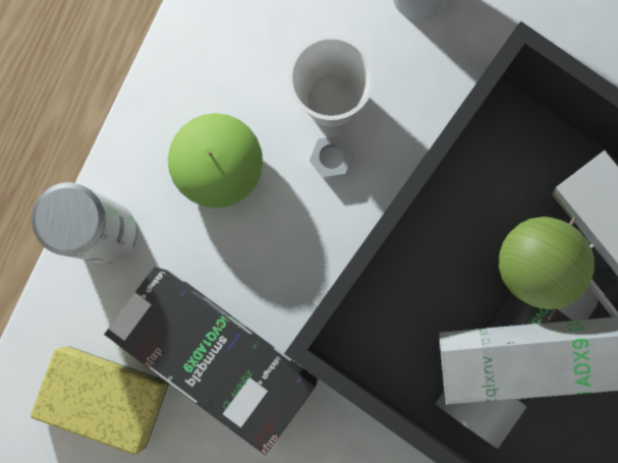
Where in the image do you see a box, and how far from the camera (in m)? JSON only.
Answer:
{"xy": [583, 356], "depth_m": 0.779}

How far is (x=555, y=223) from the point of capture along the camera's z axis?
778 millimetres

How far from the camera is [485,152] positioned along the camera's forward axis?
2.955ft

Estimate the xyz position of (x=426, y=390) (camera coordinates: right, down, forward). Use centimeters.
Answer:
(9.7, 13.1, 88.7)

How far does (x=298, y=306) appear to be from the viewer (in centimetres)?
89.8

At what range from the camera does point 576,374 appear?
0.783 meters

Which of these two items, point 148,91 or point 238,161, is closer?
point 238,161

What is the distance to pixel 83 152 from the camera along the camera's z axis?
1823mm

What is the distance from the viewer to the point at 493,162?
90.0 centimetres

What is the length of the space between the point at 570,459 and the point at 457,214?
0.222m

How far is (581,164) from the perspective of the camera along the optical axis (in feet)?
2.945

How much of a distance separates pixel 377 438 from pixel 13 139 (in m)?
1.138

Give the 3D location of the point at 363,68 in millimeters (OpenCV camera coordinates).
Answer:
(43, -127, 841)

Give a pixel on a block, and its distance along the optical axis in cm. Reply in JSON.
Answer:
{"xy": [614, 217], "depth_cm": 79.2}

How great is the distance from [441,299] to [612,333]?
161mm

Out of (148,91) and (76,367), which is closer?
(76,367)

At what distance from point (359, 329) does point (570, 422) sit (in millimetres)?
190

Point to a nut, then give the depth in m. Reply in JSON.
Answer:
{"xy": [328, 143], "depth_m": 0.891}

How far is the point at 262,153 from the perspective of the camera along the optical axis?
87.3cm
